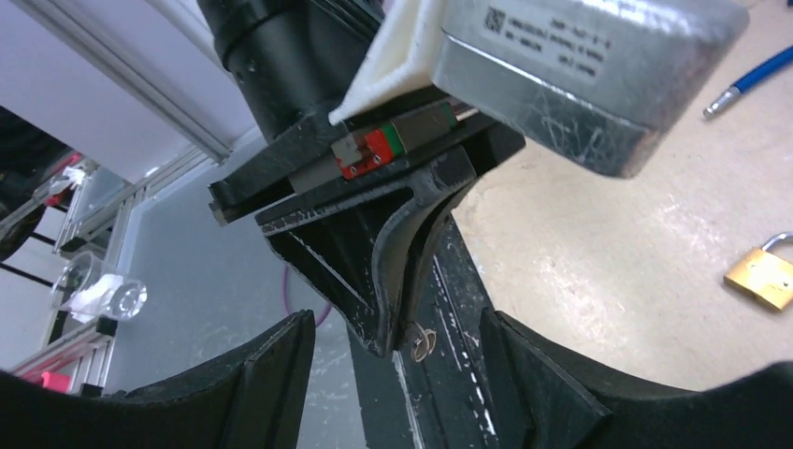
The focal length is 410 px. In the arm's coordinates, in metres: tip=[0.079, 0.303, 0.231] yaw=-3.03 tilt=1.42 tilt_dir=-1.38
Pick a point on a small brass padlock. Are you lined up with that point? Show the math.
Small brass padlock: pixel (762, 276)
Where the gripper would land, going straight down: (532, 403)
Gap right in the picture ≈ 0.170 m
Gap up in the picture ≈ 0.066 m
Picture right, in the arm's axes = (cos(yaw), sin(yaw)) = (cos(-3.03), sin(-3.03)) = (-0.994, -0.111)
Picture up, in the arm's axes = (-sin(yaw), cos(yaw)) = (0.111, -0.994)
Move = gap right × picture right + gap up × picture up = 0.170 × (-0.994, -0.111) + 0.066 × (0.111, -0.994) = (-0.162, -0.084) m
Goal = tip + move = (0.079, 0.303) + (-0.162, -0.084) = (-0.083, 0.219) m
Distance to move = √((-0.162)² + (-0.084)²) = 0.182 m
Lined up (within 0.02 m)? 0.182 ≥ 0.02, so no
